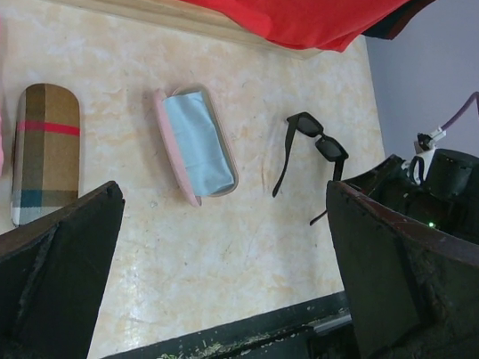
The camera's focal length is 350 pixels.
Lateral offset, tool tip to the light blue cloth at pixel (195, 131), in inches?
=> 1.6 to the left
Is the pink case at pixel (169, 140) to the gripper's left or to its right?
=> left
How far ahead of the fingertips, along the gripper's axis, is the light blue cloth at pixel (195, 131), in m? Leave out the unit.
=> 0.244
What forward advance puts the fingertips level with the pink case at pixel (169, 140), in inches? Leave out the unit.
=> 7.7
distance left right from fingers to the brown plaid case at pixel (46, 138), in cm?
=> 18.1 to the left
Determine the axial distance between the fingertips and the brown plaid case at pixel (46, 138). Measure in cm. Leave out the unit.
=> 14.8
